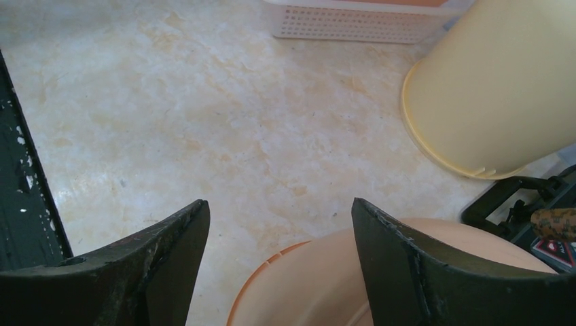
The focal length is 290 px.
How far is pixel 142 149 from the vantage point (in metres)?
0.393

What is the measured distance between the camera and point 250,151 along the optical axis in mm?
415

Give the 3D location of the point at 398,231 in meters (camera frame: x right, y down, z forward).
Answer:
(0.037, 0.022, 0.098)

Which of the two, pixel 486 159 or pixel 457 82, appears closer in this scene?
pixel 457 82

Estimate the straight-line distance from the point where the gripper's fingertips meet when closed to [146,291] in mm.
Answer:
78

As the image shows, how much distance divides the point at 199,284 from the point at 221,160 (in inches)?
6.24

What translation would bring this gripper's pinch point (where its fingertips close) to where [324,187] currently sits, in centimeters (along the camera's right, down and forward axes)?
(5.4, 1.0, 26.2)

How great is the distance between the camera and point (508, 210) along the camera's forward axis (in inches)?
16.61

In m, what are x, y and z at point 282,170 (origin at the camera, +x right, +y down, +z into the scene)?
(-0.008, 0.007, 0.412)

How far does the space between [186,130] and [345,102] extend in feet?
0.809

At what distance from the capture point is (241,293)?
0.333m

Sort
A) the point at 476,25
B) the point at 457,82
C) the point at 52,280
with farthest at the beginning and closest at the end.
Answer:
1. the point at 457,82
2. the point at 476,25
3. the point at 52,280

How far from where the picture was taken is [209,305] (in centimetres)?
33.7

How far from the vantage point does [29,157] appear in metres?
0.368

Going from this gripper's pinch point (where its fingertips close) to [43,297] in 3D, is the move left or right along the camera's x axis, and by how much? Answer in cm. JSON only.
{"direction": "left", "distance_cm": 3.6}

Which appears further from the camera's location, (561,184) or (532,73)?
(561,184)

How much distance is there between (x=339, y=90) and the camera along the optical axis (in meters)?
0.477

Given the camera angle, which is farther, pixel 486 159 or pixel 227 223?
pixel 486 159

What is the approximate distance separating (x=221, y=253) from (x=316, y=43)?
37.6 centimetres

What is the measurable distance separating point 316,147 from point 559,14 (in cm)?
28.5

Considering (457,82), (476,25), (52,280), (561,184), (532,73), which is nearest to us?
(52,280)

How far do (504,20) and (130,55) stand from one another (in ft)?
1.591

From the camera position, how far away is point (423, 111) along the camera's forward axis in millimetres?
432

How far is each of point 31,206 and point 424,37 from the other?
0.640 metres

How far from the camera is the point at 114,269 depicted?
0.221ft

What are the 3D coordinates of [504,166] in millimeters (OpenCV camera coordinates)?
(308, 2, 415)

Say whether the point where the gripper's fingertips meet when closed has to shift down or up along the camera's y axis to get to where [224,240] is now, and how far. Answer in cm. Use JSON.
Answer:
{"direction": "down", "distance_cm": 7.4}
